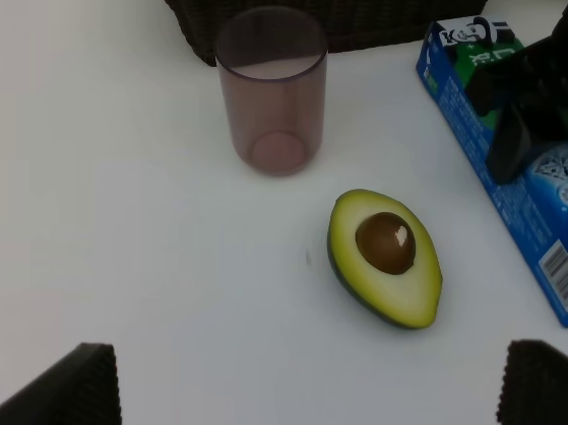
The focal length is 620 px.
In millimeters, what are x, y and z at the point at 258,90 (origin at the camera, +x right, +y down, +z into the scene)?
(-15, -72, 364)

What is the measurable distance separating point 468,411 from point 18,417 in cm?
31.3

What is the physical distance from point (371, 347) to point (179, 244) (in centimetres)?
14.2

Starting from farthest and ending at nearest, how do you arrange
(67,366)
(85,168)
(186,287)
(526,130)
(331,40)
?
(331,40), (85,168), (186,287), (526,130), (67,366)

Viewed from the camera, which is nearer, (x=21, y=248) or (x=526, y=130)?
(x=526, y=130)

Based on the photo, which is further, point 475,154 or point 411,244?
point 475,154

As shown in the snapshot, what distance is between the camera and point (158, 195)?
43.7 cm

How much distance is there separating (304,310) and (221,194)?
107 millimetres

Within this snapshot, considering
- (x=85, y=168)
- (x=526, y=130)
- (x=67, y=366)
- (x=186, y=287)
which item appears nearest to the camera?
(x=67, y=366)

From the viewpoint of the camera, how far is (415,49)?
526 mm

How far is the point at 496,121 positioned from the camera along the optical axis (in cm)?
40.7

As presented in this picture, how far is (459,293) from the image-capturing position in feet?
1.292

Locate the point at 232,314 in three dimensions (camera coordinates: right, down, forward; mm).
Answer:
(-32, 64, 385)

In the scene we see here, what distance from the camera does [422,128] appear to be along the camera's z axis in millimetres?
475

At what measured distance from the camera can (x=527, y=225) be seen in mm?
389

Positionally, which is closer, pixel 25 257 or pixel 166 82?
pixel 25 257

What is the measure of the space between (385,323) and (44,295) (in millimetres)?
214

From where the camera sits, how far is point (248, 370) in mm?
365

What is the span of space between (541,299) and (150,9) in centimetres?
40.0

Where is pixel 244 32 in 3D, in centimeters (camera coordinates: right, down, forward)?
(-2.5, -11.2, 38.5)

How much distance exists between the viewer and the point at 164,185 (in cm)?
44.2

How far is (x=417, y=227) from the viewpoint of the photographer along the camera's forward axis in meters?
0.378

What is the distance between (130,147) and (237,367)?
0.190 m
